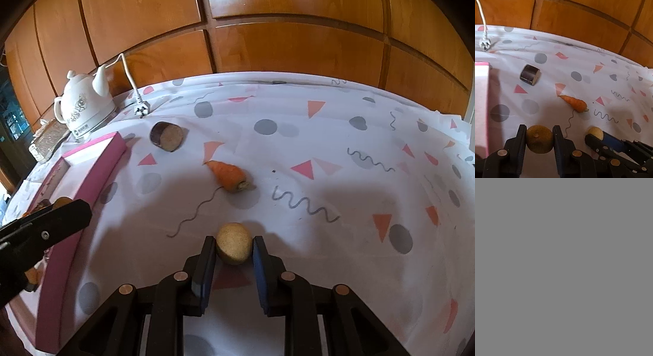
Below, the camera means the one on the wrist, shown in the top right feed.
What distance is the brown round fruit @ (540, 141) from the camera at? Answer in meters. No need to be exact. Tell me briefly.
0.10 meters, roughly.
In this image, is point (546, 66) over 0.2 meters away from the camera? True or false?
true
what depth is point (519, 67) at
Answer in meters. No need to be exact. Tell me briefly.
Roughly 0.26 meters.
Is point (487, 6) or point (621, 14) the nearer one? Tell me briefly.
That's point (487, 6).
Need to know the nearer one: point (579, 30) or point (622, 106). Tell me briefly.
Point (622, 106), it seems.
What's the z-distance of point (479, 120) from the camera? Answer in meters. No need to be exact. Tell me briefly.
It's roughly 0.15 meters from the lens.
